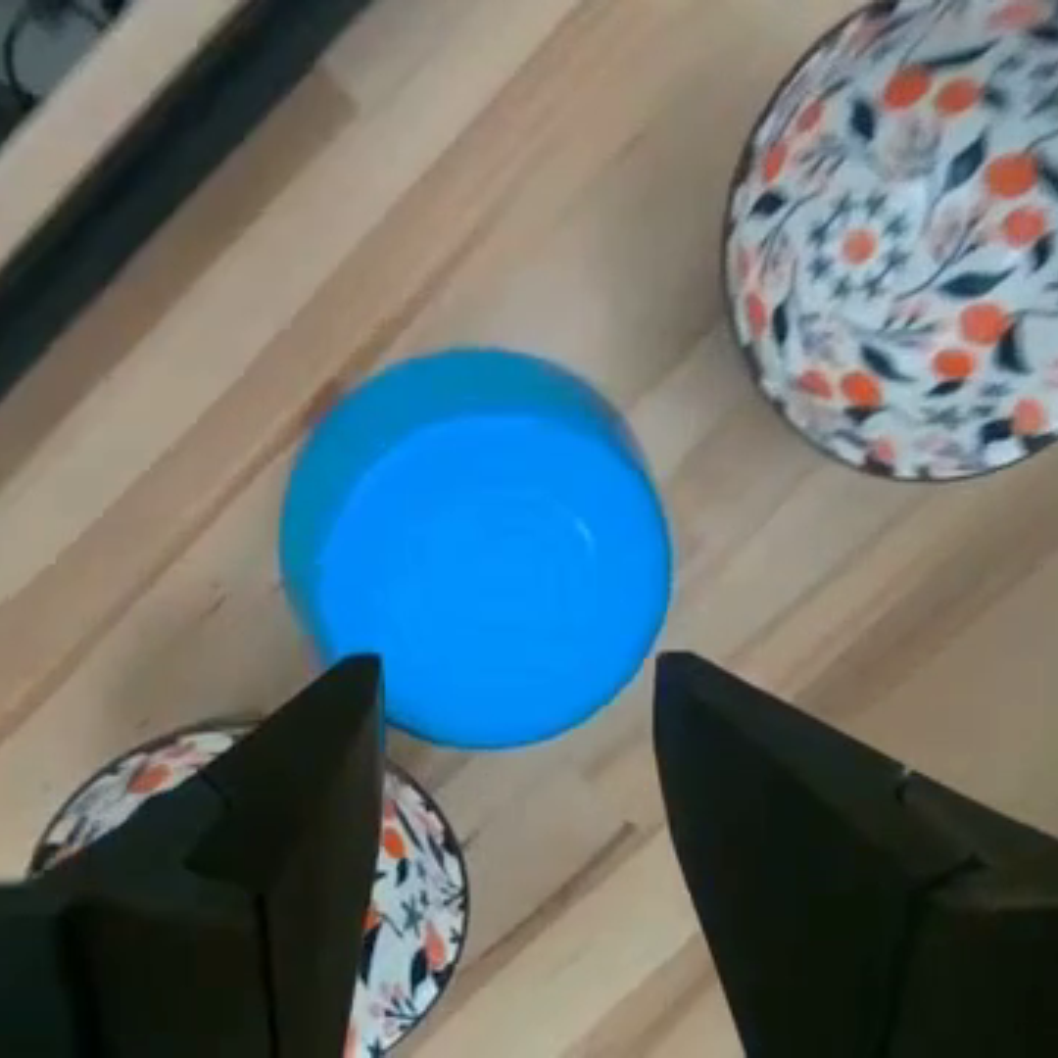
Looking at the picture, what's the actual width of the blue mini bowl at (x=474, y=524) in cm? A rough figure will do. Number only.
10
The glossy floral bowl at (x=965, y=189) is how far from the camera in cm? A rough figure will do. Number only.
25
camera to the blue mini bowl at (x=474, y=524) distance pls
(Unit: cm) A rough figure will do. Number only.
24
